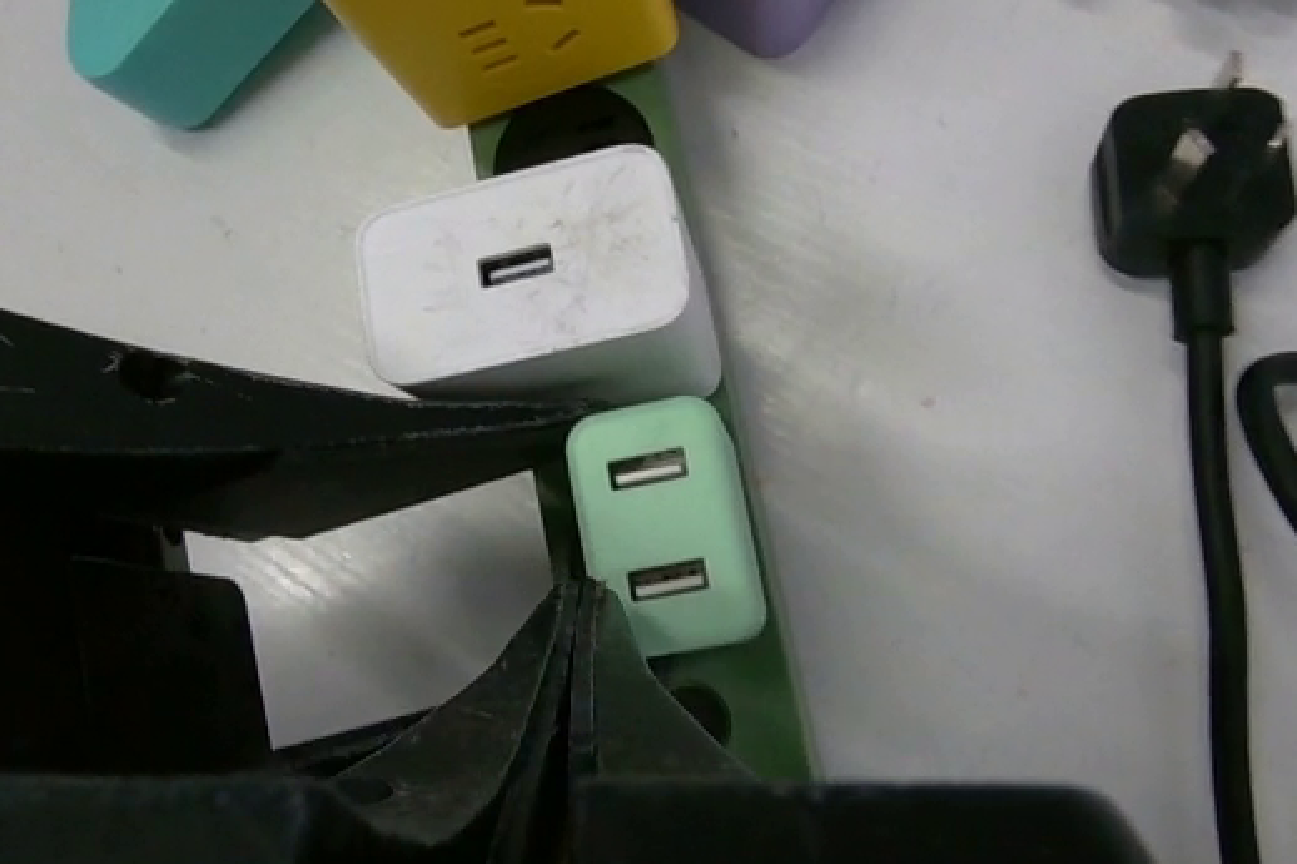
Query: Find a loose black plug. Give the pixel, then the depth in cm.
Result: <1190, 184>, 19.9 cm
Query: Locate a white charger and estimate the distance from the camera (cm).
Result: <522, 296>, 15.7 cm
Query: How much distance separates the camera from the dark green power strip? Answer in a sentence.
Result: I'd say 20.0 cm.
